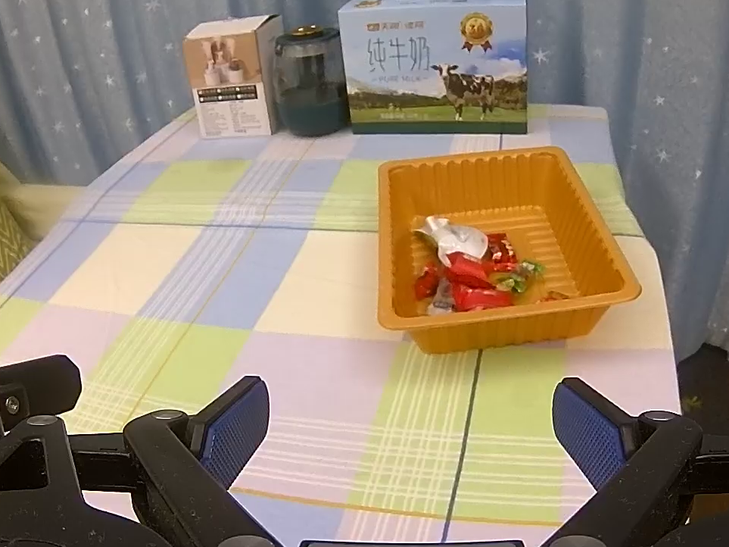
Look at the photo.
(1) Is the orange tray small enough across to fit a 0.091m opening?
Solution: no
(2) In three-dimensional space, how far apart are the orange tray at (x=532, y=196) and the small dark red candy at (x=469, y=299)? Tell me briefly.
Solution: 0.229m or so.
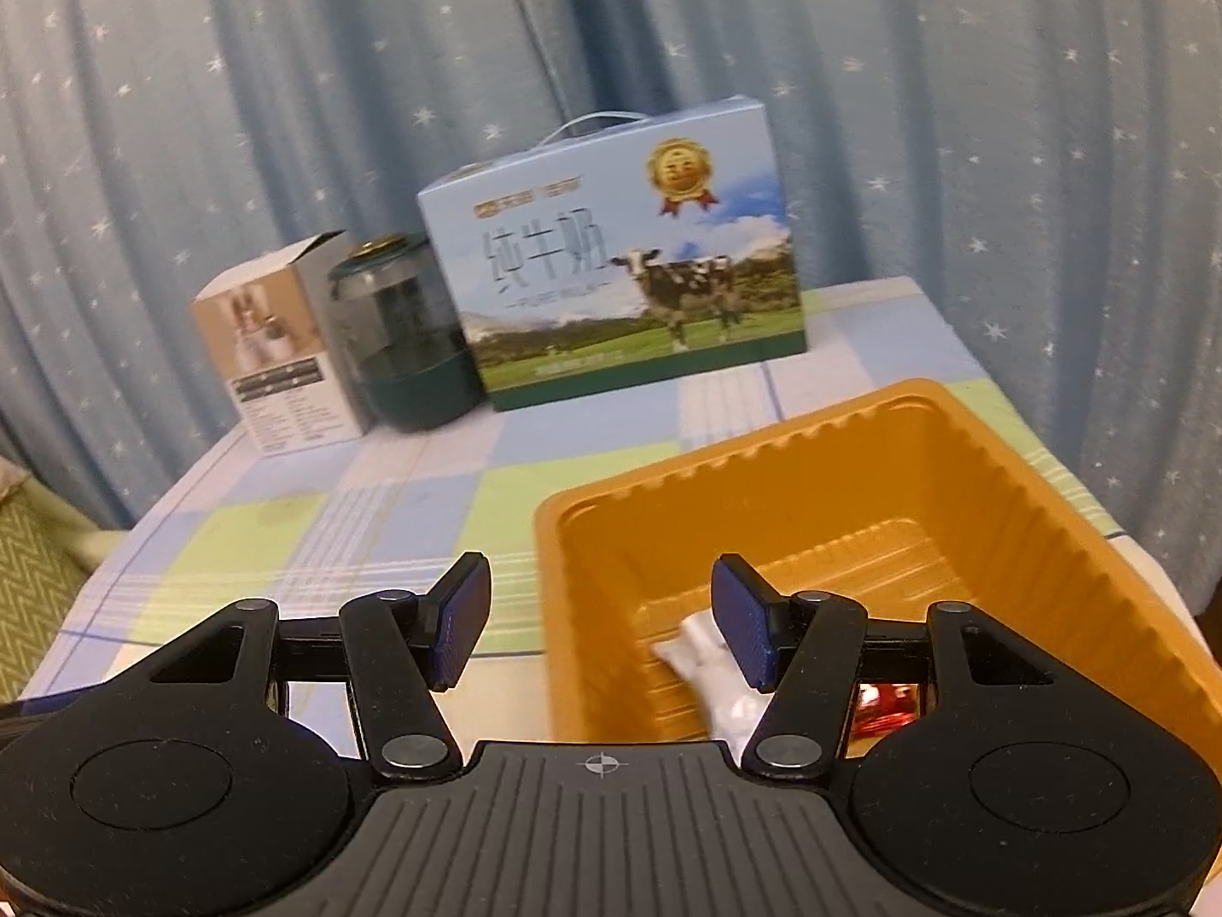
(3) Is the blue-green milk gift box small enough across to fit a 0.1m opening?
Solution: no
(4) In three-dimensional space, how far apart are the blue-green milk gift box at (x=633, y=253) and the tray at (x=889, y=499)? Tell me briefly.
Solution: 0.272m or so.
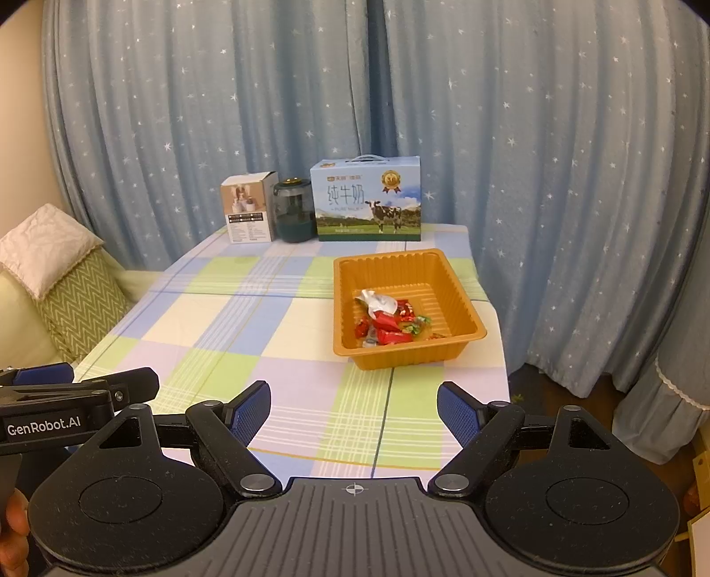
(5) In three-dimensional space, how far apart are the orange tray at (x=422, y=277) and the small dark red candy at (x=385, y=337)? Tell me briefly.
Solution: 0.228m or so.
